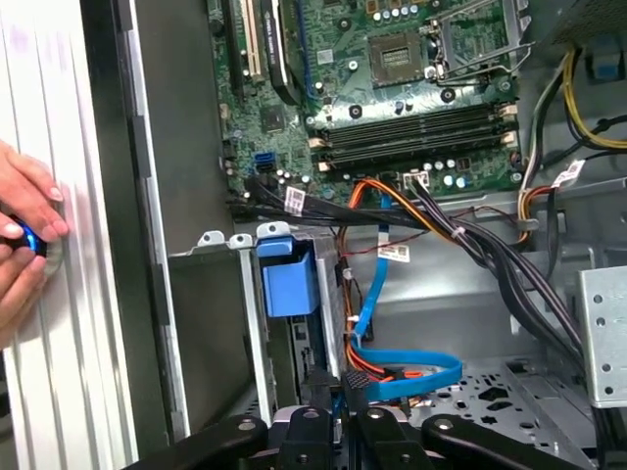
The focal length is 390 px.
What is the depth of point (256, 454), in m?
0.10
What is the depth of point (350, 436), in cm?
12.0
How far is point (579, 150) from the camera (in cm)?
30.3
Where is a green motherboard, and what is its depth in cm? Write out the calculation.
Location: (368, 103)
Opposite edges: (219, 101), (514, 101)
Size in the image = 514 - 219 = 295 px
Real size: about 24.5 cm
Distance = focal length * real size / size in the image = 390 * 24.5 / 295 = 32.4 cm
